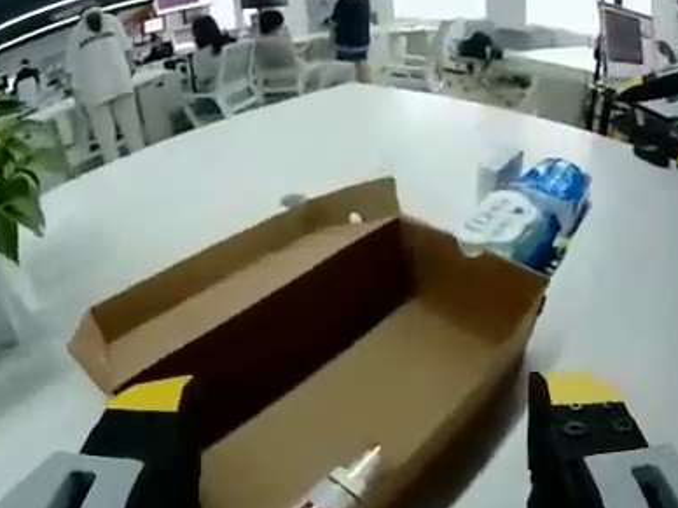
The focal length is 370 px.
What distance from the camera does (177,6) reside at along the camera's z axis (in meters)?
2.47

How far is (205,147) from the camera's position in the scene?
0.82 metres

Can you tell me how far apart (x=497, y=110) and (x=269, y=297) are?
0.87m

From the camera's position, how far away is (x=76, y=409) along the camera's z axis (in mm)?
276

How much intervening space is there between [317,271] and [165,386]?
20.1cm

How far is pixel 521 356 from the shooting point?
0.952 feet

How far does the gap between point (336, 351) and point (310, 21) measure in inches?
285.16

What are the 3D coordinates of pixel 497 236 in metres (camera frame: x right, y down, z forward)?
(0.155, -0.015, 0.341)

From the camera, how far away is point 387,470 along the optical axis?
23.3 cm

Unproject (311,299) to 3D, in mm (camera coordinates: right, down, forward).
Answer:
(-22, 37, 299)

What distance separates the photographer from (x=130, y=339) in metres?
0.30

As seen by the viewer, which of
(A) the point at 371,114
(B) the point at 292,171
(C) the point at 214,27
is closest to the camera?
(B) the point at 292,171

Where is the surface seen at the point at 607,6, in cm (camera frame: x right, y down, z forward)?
(74.3, -66.7, 64.4)

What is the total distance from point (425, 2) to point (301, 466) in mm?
5866

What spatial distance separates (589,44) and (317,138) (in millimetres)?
4630

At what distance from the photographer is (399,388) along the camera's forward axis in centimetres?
29.1

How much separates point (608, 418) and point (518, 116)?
959mm

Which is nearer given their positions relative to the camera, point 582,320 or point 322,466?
point 322,466

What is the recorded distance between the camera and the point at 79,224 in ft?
1.88

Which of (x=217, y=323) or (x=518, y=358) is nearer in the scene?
(x=217, y=323)

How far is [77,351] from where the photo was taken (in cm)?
20.0

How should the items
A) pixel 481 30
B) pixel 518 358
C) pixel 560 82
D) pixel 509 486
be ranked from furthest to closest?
pixel 481 30 → pixel 560 82 → pixel 518 358 → pixel 509 486

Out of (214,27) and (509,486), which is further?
(214,27)
